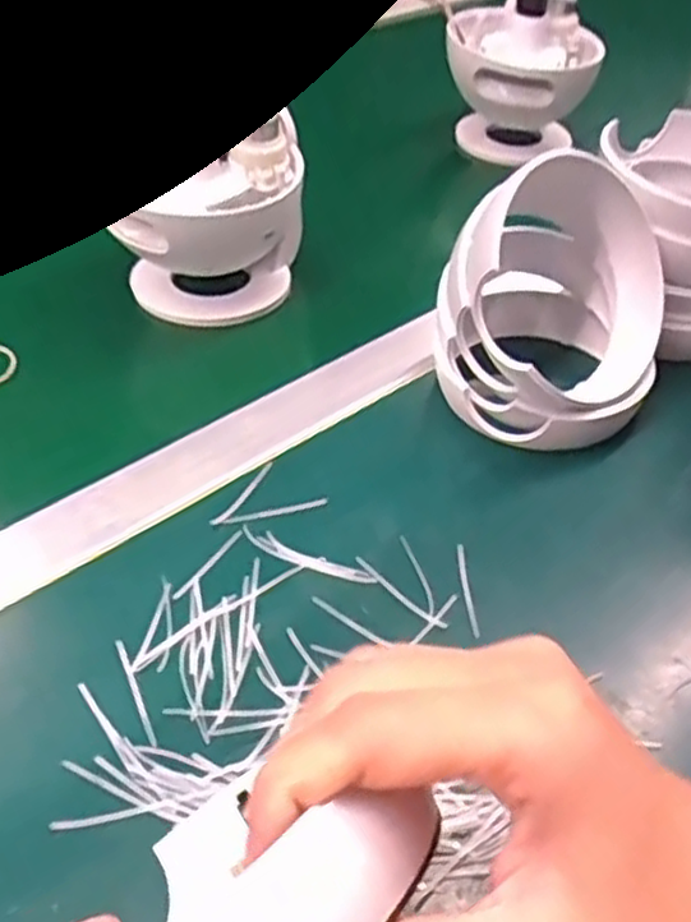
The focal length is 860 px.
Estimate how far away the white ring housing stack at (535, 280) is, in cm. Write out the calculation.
Edges: (554, 149), (552, 451)
Actual size ~ 15.1 cm
Apparent size = sqrt((554 - 552)**2 + (451 - 149)**2) = 302 px
Depth = focal length * actual size / apparent size = 860 * 15.1 / 302 = 43.0 cm
